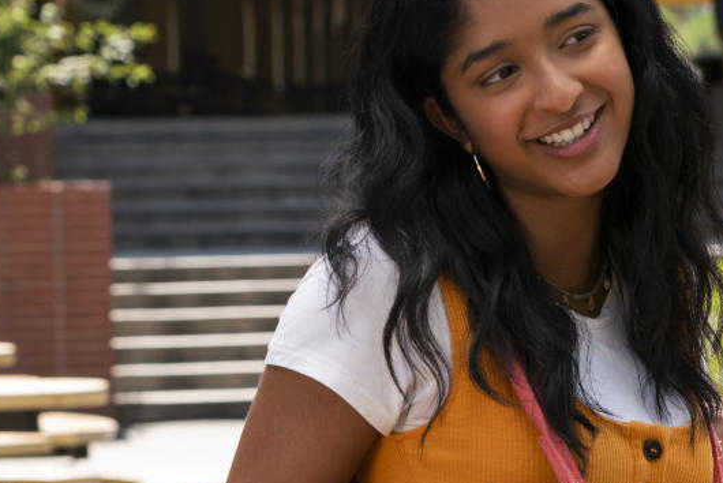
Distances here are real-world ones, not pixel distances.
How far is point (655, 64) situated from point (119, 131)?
50.5ft

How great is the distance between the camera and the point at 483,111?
2.09m

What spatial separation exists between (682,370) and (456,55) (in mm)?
446

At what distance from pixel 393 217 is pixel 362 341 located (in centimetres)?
17

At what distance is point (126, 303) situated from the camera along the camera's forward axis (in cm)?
1358

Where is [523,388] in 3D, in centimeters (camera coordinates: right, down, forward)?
(16, 14, 196)

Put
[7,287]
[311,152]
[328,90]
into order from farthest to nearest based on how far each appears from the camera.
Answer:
1. [328,90]
2. [311,152]
3. [7,287]

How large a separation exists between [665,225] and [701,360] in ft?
0.53

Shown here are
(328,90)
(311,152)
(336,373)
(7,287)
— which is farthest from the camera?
(328,90)

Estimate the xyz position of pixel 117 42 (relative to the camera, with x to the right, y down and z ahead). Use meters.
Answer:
(-1.72, -1.40, 14.33)

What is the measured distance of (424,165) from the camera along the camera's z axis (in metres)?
2.09

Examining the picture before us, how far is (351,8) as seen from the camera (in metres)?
44.5

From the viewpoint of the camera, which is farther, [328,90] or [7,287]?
[328,90]

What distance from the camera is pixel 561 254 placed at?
2.21m

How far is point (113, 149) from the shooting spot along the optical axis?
17.1 meters

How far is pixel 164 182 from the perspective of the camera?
1646 cm

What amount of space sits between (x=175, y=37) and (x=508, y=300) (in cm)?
2741

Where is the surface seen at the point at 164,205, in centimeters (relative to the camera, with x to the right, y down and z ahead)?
(-155, -28, 1598)

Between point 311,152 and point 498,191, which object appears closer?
point 498,191

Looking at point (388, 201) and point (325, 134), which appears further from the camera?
point (325, 134)

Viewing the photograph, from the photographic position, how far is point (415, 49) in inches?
83.5

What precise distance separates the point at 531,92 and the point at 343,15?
42.6 m

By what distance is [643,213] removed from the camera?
7.47 ft
